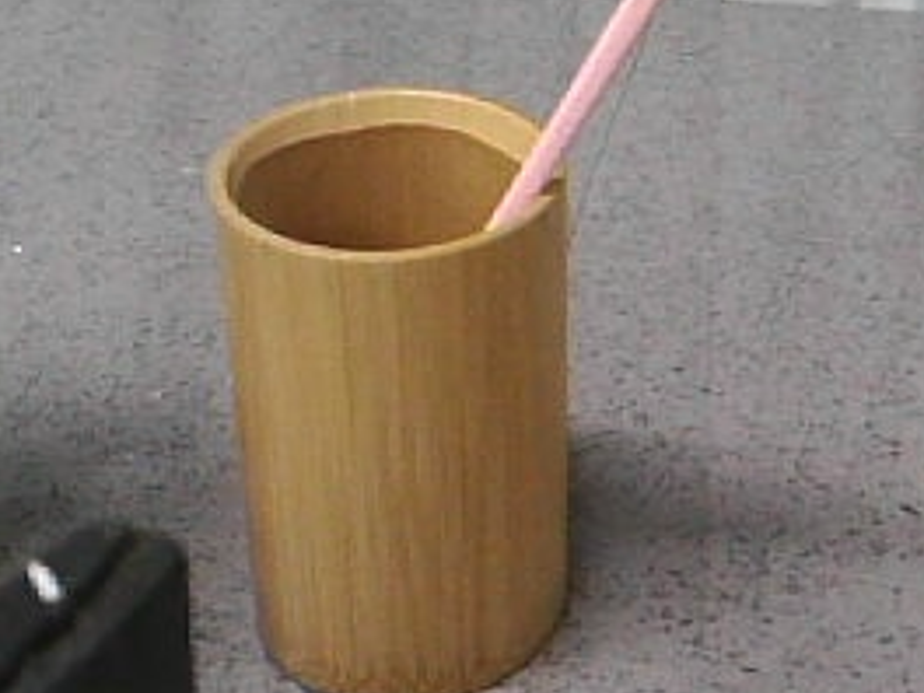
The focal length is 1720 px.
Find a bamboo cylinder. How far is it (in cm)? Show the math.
Position in the image: (400, 334)
Edge pixels: (239, 416), (566, 377)
Apparent span = √((566 - 239)² + (416 - 377)²) = 329 px
Real span ≈ 7.6 cm
Depth = focal length × real span / apparent span = 1720 × 7.6 / 329 = 39.7 cm
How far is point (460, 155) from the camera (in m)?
0.43
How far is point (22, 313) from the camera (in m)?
0.58
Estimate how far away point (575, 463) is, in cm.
50.8
